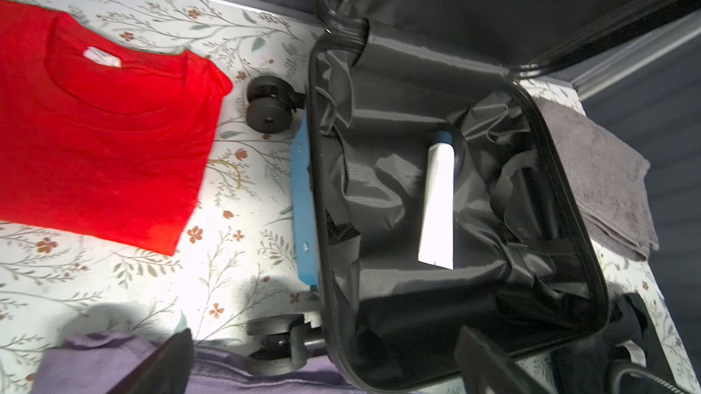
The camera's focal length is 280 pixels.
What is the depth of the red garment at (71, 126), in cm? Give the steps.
Real size ≈ 20.8 cm
Edge pixels: (52, 227), (90, 31)
Apparent size = sqrt((90 - 52)^2 + (227 - 31)^2) = 200 px
Distance = focal length * real size / apparent size = 280 * 20.8 / 200 = 29.1 cm
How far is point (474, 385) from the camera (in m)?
0.08
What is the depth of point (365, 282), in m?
0.31
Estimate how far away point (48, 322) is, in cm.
24.3
